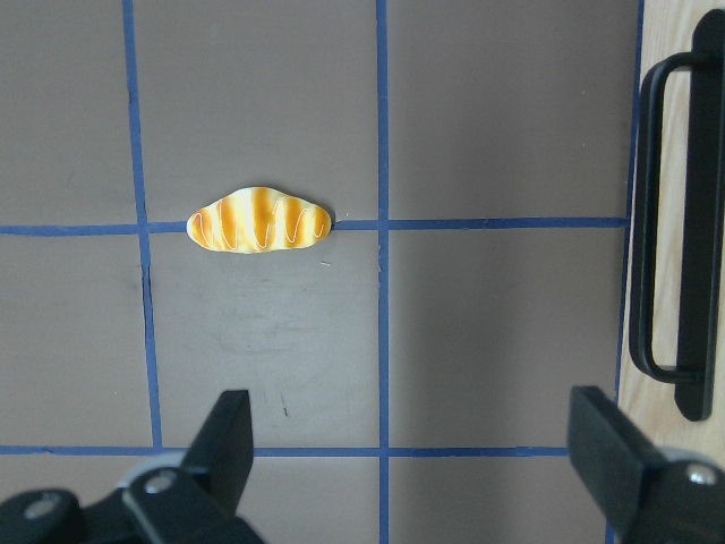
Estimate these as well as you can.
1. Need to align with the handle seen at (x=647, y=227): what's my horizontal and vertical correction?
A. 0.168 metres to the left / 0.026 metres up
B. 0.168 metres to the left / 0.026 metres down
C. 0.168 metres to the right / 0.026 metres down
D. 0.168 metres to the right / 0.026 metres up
D
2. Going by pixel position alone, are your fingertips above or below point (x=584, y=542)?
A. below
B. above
B
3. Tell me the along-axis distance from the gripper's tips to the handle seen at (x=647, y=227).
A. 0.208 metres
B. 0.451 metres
A
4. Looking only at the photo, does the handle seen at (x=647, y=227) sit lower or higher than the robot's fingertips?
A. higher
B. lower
A
